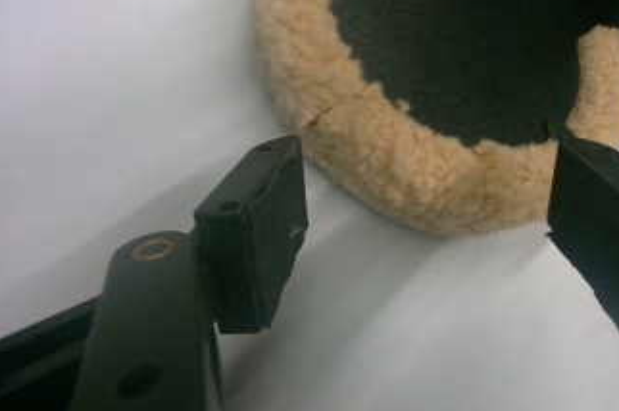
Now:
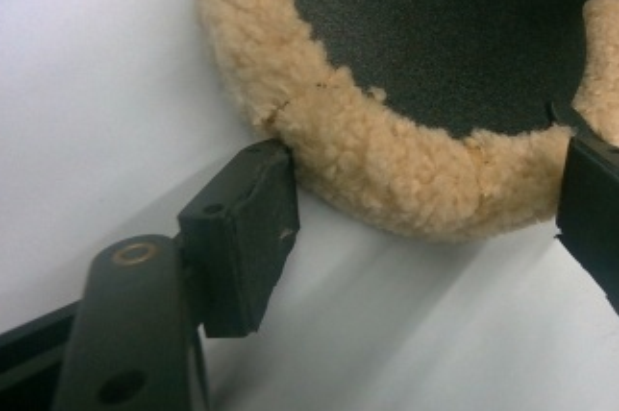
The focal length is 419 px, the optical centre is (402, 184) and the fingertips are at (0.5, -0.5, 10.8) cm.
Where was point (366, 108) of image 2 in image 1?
[393, 117]
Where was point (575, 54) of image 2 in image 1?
[569, 81]
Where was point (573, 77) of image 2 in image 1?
[567, 101]
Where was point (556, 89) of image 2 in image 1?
[552, 110]
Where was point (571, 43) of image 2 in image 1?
[566, 71]
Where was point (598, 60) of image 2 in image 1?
[589, 87]
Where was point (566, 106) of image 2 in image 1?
[560, 125]
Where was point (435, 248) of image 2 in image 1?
[441, 244]
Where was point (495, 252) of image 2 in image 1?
[492, 251]
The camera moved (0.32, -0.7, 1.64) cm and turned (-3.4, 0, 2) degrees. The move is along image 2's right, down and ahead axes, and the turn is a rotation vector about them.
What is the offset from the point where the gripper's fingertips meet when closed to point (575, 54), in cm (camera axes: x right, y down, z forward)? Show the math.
Same point in image 1: (569, 81)
Lens distortion: small, but the parallax is too slight for a reliable depth
Depth ~ 11.8 cm
Right of the camera = (x - centre x) * depth / focal length = (575 - 402) * 11.8 / 419 = 4.9 cm
Down from the camera = (y - centre y) * depth / focal length = (54 - 184) * 11.8 / 419 = -3.7 cm
Offset = (right, down, depth) - fingertips = (4.9, -3.7, 11.8) - (0.5, -0.5, 10.8) = (4.4, -3.2, 1.0) cm
If I closed now, would that point be between the fingertips? no
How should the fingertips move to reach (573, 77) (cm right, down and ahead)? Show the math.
Same point in image 1: (567, 101)
Lens distortion: small, but the parallax is too slight for a reliable depth
Depth ~ 11.2 cm
Right of the camera = (x - centre x) * depth / focal length = (573 - 402) * 11.2 / 419 = 4.6 cm
Down from the camera = (y - centre y) * depth / focal length = (77 - 184) * 11.2 / 419 = -2.9 cm
Offset = (right, down, depth) - fingertips = (4.6, -2.9, 11.2) - (0.5, -0.5, 10.8) = (4.1, -2.4, 0.4) cm
If I closed now, would that point be between the fingertips? no
